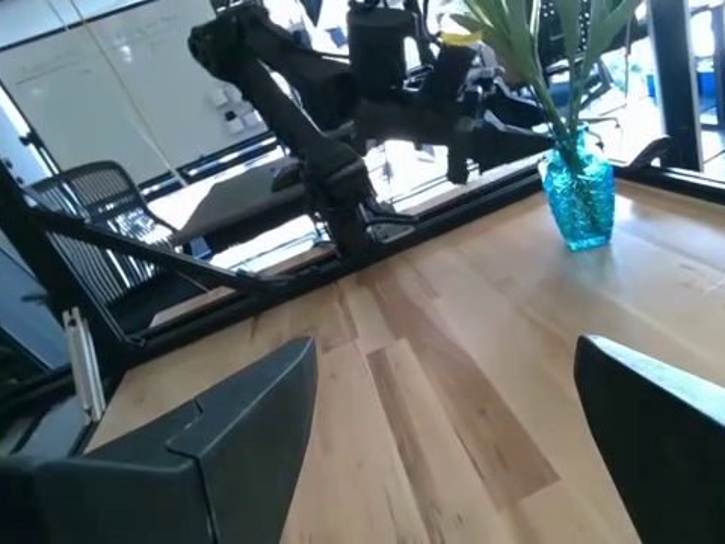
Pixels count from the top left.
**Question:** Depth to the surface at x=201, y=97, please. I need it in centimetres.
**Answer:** Around 300.5 centimetres.

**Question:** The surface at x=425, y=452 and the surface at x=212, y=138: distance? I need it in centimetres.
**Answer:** Around 305.0 centimetres.

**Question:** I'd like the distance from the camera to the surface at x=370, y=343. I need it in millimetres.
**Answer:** Around 512 millimetres.

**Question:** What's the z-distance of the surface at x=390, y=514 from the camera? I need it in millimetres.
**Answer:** Around 317 millimetres.

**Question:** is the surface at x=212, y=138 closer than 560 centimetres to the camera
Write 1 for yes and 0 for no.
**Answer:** 1

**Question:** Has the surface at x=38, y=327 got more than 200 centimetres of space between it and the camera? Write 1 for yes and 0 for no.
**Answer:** 1

